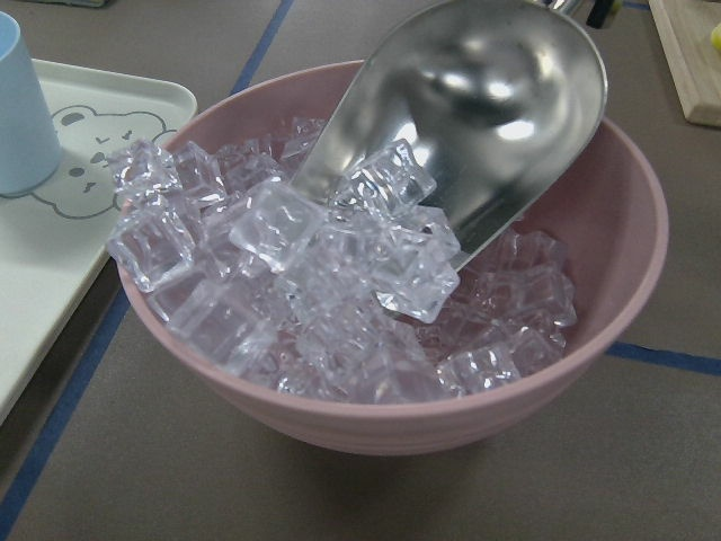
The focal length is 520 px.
**Tell me how far into the scene the spot at [162, 503] sits, measured from the camera. (in cm) Answer in JSON.**
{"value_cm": 22.4}

**what depth is the spot at [161, 388] at
(in cm) Answer in JSON.**
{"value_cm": 25.4}

**Using depth, how far is the spot at [560, 30] from the spot at [542, 523] (cm)? Answer in JSON.**
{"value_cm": 20.7}

**Which is closer to where the photo was taken from, the spot at [560, 30] or the spot at [86, 411]? Answer in JSON.**
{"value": "spot at [560, 30]"}

**How far away from the viewer does the spot at [542, 523] sit (cm)? Answer in JSON.**
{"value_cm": 22.6}

**Where along the depth axis is the spot at [165, 405], counting from the camera (cm)? Answer in JSON.**
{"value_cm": 24.9}

**Given 47 cm, is the spot at [635, 160] nearer the camera than that? Answer in JSON.**
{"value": true}

**Quick check: how far is the spot at [162, 503] from the spot at [161, 388] (cm)? Answer in JSON.**
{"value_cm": 5.4}

